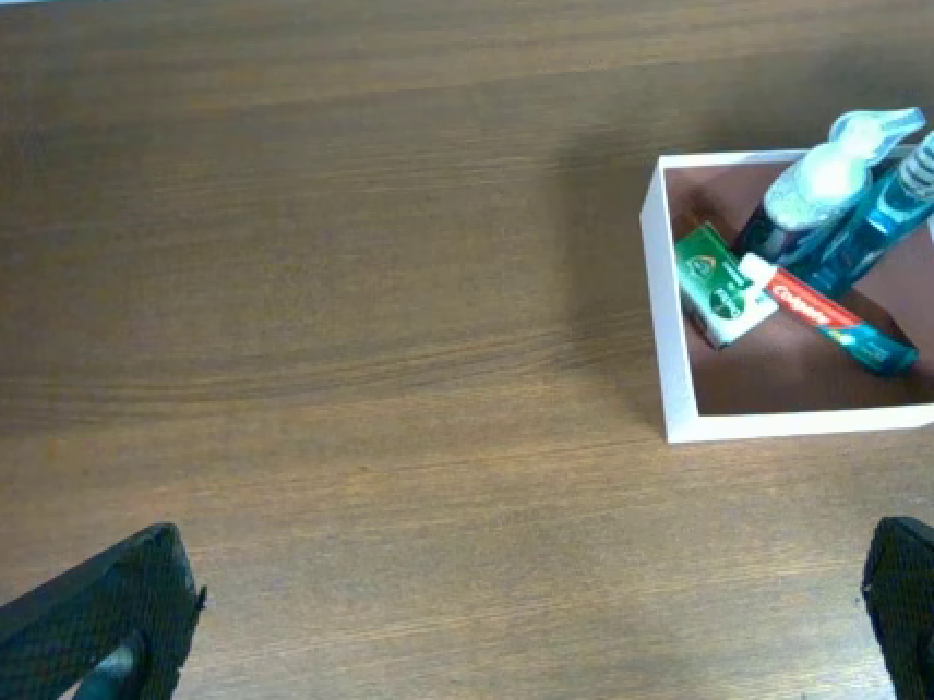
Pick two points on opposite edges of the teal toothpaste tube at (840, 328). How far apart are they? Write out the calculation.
Actual size ≈ 14.5 cm
Edges: (740, 268), (906, 367)
Apparent size = √((906 − 740)² + (367 − 268)²) = 193 px
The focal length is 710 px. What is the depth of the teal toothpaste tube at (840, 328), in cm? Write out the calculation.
Depth = focal length × actual size ÷ apparent size = 710 × 14.5 ÷ 193 = 53.3 cm
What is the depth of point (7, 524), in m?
0.508
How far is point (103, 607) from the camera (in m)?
0.076
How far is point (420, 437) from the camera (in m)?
0.532
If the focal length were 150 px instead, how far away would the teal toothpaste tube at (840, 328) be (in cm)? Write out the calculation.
Depth = focal length × actual size ÷ apparent size = 150 × 14.5 ÷ 193 = 11.3 cm
